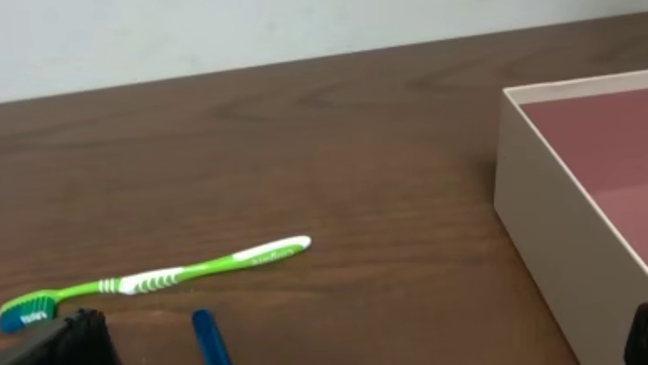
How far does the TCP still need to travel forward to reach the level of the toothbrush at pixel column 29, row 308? approximately 6.6 in
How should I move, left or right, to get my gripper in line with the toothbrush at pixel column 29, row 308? left
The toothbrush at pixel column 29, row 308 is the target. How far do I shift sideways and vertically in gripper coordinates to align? 7.5 in to the left, 6.0 in down
